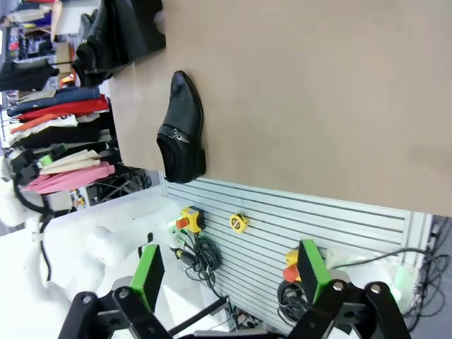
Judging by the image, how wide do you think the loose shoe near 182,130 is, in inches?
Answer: 4.1 inches
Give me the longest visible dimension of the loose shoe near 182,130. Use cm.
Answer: 27.8 centimetres
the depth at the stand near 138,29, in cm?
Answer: 58.1 centimetres
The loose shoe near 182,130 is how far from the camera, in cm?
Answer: 58.3 centimetres
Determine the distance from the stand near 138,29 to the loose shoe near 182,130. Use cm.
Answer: 31.7 centimetres
